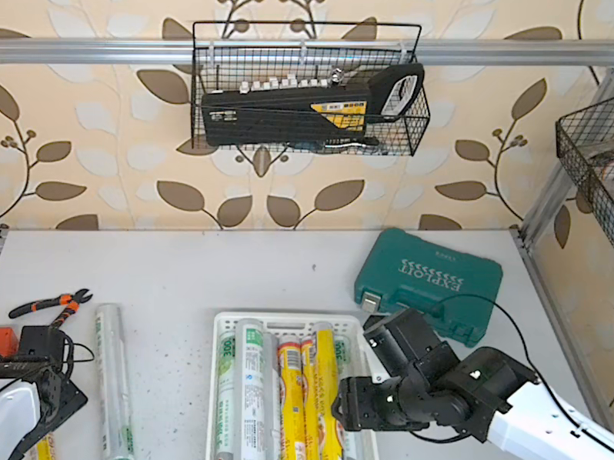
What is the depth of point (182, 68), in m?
0.970
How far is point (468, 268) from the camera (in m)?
1.106
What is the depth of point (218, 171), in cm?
114.2
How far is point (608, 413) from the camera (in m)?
1.014
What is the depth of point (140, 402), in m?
0.971
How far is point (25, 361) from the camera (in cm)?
71.7
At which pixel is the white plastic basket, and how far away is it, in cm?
(274, 448), 87.6 cm
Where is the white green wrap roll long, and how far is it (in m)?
(251, 452), 0.833 m
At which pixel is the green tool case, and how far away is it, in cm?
(455, 293), 106.7 cm
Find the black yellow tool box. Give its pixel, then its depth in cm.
(343, 105), 82.2 cm
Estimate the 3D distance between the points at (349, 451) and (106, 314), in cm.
49.3
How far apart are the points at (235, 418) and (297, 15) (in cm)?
65.0
